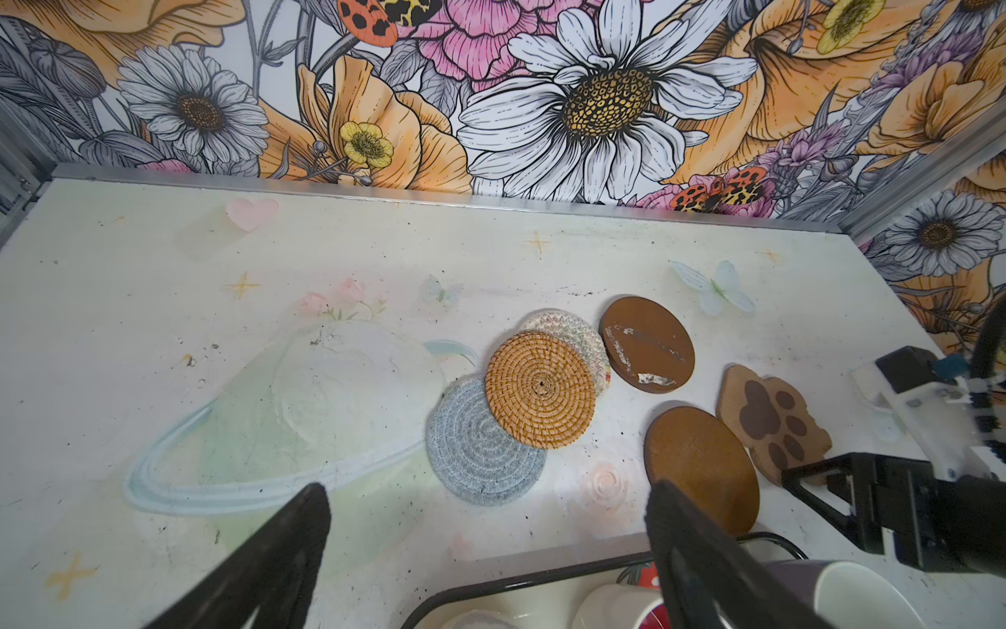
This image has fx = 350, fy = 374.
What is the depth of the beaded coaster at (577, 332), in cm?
35.7
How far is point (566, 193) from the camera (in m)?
0.526
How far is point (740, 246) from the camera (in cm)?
53.8
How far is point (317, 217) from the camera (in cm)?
40.9
